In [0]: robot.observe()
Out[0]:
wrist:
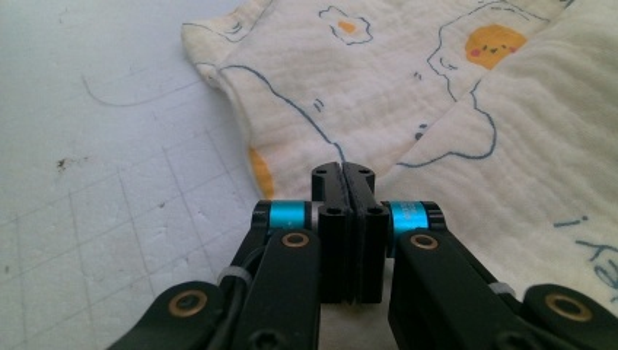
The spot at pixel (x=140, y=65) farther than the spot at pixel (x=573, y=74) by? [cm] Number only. 5.0
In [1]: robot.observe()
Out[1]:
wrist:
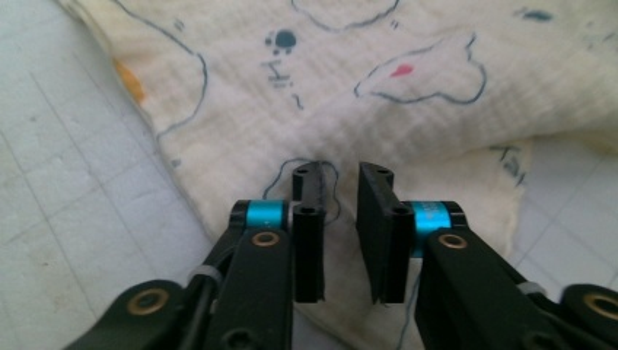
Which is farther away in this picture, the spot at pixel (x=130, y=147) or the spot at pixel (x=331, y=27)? spot at pixel (x=331, y=27)
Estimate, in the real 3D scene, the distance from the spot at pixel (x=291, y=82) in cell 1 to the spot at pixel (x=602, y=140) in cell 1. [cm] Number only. 12.8
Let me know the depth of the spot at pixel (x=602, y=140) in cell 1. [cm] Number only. 12.3
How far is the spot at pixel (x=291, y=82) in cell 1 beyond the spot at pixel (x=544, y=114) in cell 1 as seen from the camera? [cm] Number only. 3.4
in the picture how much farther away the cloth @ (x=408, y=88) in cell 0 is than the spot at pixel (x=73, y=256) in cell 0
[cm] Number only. 3.4
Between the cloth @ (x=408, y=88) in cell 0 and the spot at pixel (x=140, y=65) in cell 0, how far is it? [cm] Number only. 13.6
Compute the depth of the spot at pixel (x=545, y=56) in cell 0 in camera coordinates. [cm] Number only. 12.3
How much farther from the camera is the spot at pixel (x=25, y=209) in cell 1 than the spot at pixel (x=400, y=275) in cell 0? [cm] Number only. 4.2
